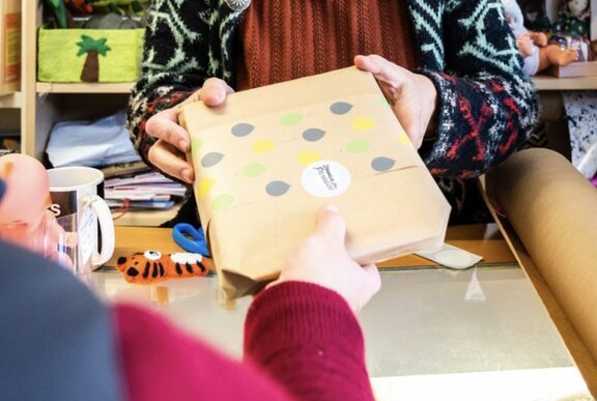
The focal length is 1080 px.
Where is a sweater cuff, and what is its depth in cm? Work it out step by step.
Position in the image: (301, 320)
Endpoints: (246, 319), (358, 322)
Span in the image = √((358 − 246)² + (322 − 319)²) = 112 px
Actual span ≈ 8.1 cm
Distance from the camera = focal length × actual span ÷ span in the image = 1080 × 8.1 ÷ 112 = 78.1 cm
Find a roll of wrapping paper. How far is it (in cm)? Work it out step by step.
Position in the image: (553, 229)
Endpoints: (524, 150), (595, 360)
Span in the image = √((595 − 524)² + (360 − 150)²) = 222 px
Actual span ≈ 24.0 cm
Distance from the camera = focal length × actual span ÷ span in the image = 1080 × 24.0 ÷ 222 = 116.8 cm
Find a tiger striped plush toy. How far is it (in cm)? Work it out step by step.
Position in the image: (161, 266)
Endpoints: (116, 267), (205, 264)
Span in the image = √((205 − 116)² + (267 − 264)²) = 89 px
Actual span ≈ 9.7 cm
Distance from the camera = focal length × actual span ÷ span in the image = 1080 × 9.7 ÷ 89 = 117.7 cm
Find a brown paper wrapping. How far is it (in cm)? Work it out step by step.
Position in the image: (307, 173)
Endpoints: (197, 173), (431, 177)
Span in the image = √((431 − 197)² + (177 − 173)²) = 234 px
Actual span ≈ 21.1 cm
Distance from the camera = focal length × actual span ÷ span in the image = 1080 × 21.1 ÷ 234 = 97.4 cm
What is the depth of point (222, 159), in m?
0.995
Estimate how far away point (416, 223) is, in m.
0.932
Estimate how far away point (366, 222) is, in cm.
92.9
